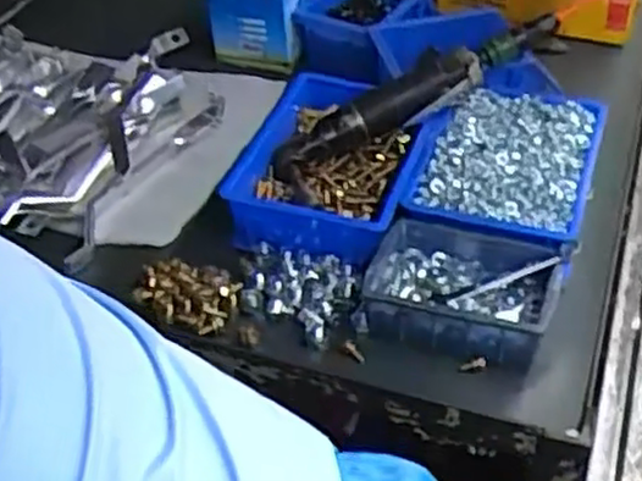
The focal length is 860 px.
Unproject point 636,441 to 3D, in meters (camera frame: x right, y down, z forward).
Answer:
(0.229, 0.146, 0.606)

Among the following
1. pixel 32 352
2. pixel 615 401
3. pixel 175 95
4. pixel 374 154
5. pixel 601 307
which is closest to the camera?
pixel 32 352

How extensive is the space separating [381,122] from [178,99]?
22.6cm

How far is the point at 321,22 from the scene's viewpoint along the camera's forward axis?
0.94 metres

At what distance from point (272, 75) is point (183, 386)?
2.425 feet

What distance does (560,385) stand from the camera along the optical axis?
63.2cm

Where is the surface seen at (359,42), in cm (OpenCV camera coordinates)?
(4.1, -21.0, 91.0)

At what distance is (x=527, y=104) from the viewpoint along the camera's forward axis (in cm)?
80.1

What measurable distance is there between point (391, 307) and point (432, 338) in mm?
42

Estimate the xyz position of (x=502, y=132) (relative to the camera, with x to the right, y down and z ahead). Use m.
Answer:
(0.167, -0.099, 0.780)

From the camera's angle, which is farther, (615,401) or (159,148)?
(159,148)

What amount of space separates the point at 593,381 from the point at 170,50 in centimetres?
59.8

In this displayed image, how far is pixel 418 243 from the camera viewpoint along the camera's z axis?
27.97 inches

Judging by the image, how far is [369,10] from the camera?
39.92 inches

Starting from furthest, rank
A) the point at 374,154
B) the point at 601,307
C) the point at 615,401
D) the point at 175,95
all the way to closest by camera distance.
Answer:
the point at 175,95
the point at 374,154
the point at 601,307
the point at 615,401

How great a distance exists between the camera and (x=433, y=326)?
65.1cm

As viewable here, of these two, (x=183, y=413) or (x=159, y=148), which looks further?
(x=159, y=148)

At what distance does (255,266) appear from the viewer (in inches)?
28.95

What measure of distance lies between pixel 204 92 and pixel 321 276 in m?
0.29

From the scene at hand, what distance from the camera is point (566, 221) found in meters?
0.68

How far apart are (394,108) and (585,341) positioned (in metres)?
0.28

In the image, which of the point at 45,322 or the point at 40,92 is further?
the point at 40,92

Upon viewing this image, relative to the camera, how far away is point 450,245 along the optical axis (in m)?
0.70
